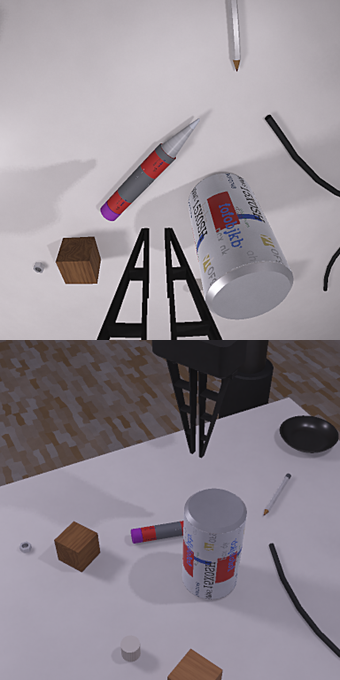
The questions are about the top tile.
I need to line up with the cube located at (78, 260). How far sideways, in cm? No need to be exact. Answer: Something like 8 cm left.
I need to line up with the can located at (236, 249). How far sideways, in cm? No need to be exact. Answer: Something like 5 cm right.
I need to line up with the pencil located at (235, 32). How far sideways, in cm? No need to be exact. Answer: Something like 6 cm right.
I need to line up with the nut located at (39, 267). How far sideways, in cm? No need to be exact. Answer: Something like 14 cm left.
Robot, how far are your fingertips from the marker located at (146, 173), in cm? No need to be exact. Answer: The fingertips are 10 cm from the marker located at (146, 173).
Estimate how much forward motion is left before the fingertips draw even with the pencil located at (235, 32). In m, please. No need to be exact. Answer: 0.12 m ahead.
